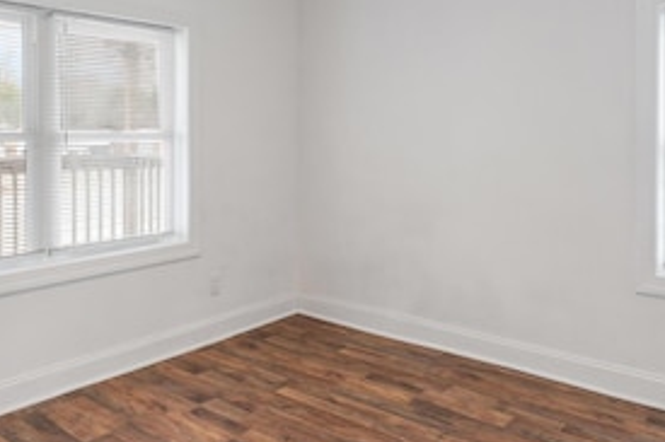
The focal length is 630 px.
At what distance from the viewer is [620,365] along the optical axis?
3511 millimetres

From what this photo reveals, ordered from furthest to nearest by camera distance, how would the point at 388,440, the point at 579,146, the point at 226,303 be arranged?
the point at 226,303 > the point at 579,146 > the point at 388,440

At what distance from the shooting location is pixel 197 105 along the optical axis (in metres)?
3.90

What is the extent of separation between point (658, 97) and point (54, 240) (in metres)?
3.22

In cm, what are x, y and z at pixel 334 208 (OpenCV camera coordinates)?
(0, -11, 462)

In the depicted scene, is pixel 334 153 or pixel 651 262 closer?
pixel 651 262

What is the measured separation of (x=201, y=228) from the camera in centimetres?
405

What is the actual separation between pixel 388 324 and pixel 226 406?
58.3 inches

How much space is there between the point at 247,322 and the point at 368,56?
2.00 meters

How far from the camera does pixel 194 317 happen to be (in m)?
4.08

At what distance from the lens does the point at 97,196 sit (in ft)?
11.7

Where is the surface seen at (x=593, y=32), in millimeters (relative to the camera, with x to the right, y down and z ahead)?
(1373, -1017, 3366)

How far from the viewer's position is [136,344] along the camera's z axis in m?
3.71

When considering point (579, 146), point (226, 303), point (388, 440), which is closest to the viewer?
point (388, 440)

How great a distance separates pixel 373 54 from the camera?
4261mm

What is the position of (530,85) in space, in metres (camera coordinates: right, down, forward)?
(1.11, -0.79, 3.61)

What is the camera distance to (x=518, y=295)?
382 centimetres

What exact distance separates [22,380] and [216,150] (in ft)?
5.68

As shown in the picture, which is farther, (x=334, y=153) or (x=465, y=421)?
(x=334, y=153)

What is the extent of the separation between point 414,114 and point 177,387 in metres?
2.18

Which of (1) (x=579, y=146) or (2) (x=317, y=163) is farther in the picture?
(2) (x=317, y=163)

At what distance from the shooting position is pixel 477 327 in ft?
13.1

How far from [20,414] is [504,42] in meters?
3.23
